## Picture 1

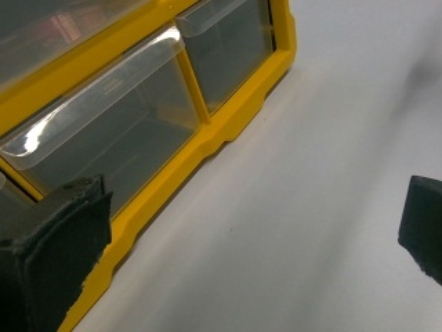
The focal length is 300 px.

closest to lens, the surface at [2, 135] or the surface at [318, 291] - The surface at [2, 135]
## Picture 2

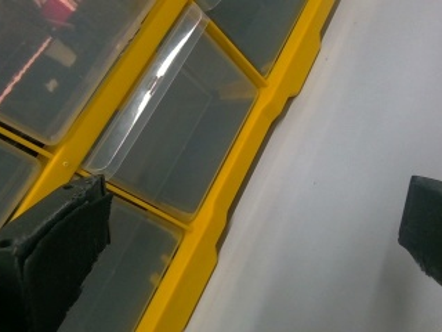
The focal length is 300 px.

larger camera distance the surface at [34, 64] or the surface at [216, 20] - The surface at [216, 20]
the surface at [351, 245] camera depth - 15.0 centimetres
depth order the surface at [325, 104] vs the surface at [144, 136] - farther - The surface at [325, 104]
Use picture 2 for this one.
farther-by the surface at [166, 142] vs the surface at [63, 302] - 12.0 centimetres
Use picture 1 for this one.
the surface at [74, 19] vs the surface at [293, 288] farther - The surface at [293, 288]
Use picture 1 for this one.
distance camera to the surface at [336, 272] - 16.1 centimetres
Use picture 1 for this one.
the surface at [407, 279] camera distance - 14.9 centimetres
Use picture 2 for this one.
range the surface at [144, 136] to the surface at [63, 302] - 12.0 centimetres
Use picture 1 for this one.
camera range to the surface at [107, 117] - 16.9 centimetres
